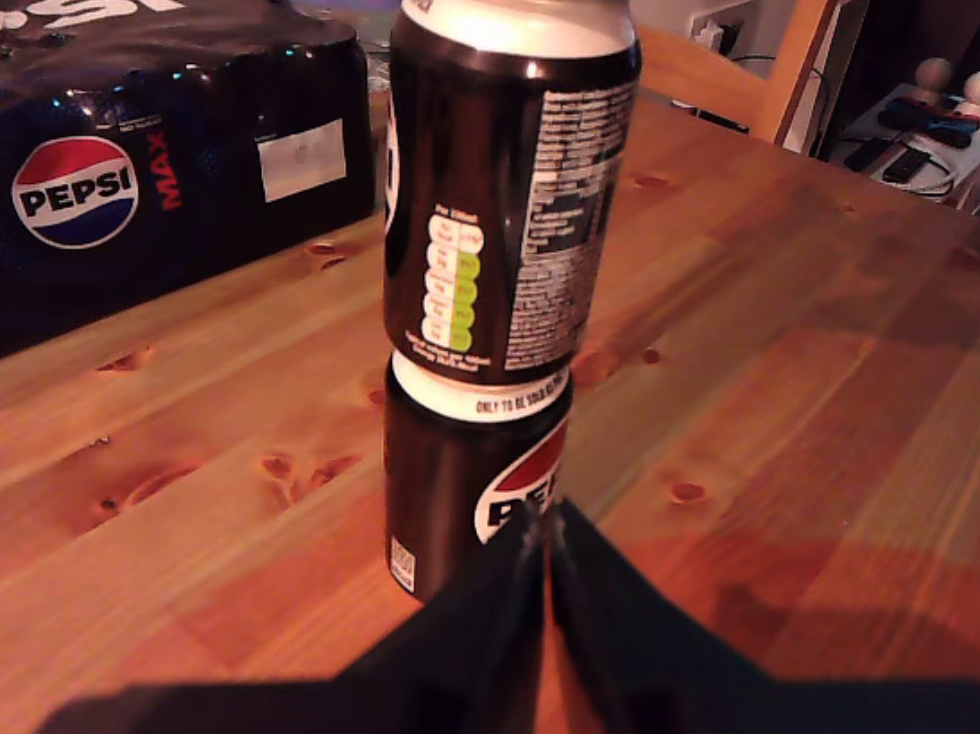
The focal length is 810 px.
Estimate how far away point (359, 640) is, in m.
0.303
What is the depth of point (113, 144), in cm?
40.5
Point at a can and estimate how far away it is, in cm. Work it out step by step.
Location: (472, 453)
Opposite edges: (386, 474), (552, 492)
Size in pixels = √((552 - 386)² + (492 - 474)²) = 167 px
Physical size ≈ 5.8 cm
Distance = focal length × physical size / size in pixels = 810 × 5.8 / 167 = 28.1 cm
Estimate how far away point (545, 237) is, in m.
0.209
